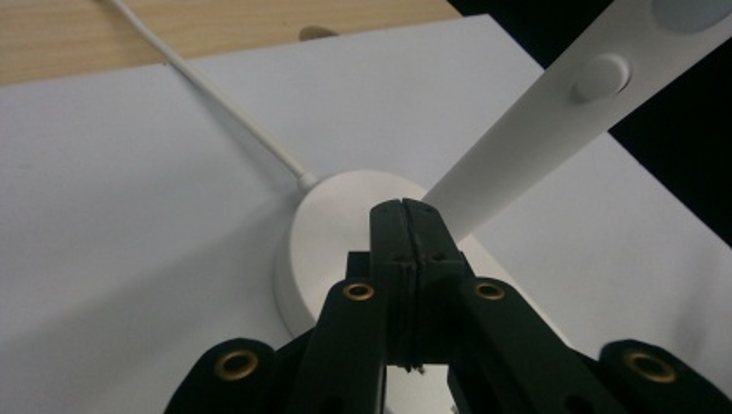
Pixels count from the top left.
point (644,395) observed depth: 50 millimeters
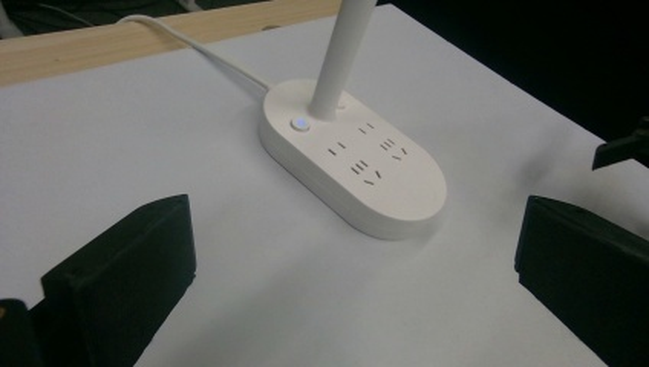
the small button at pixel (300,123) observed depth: 275 millimeters
